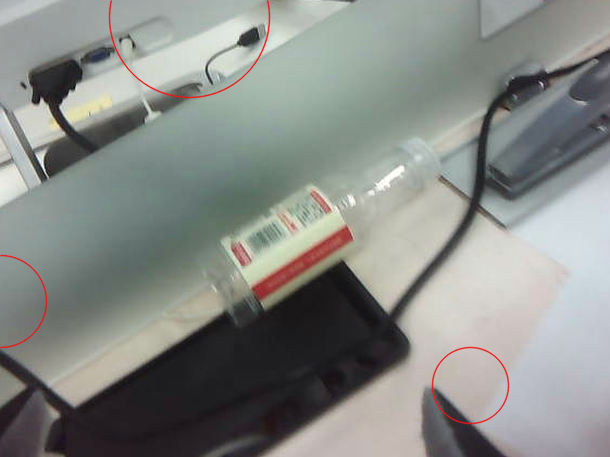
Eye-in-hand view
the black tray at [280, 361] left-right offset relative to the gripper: 0.9 centimetres right
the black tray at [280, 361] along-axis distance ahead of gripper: 18.4 centimetres
